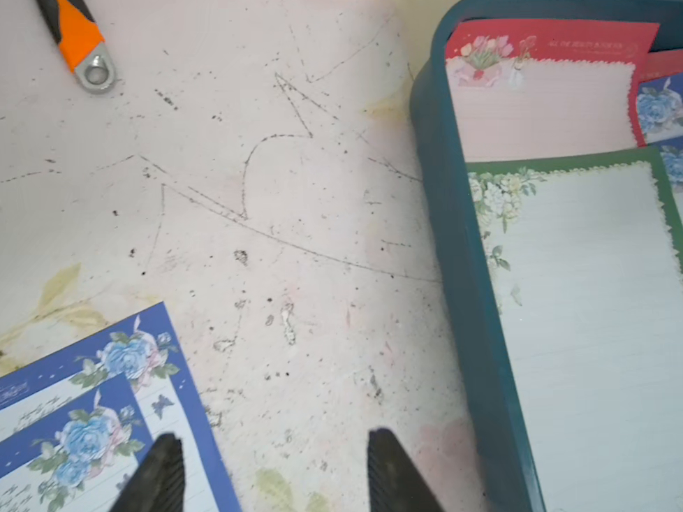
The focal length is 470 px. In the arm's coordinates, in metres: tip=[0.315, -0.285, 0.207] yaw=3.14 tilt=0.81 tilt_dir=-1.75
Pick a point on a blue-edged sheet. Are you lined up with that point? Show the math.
Blue-edged sheet: pixel (133, 351)
Spot straight below the gripper: (217, 396)
Gap right in the picture ≈ -0.048 m
Gap up in the picture ≈ 0.024 m
Picture right, in the arm's axes = (cos(yaw), sin(yaw)) = (cos(3.14), sin(3.14)) = (-1.000, 0.002)
Picture up, in the arm's axes = (-sin(yaw), cos(yaw)) = (-0.002, -1.000)
Move = gap right × picture right + gap up × picture up = -0.048 × (-1.000, 0.002) + 0.024 × (-0.002, -1.000) = (0.048, -0.024) m
Goal = tip + move = (0.315, -0.285) + (0.048, -0.024) = (0.363, -0.309) m
Length of the move = √(0.048² + (-0.024)²) = 0.054 m
Lined up (within 0.02 m)? 0.054 ≥ 0.02, so no
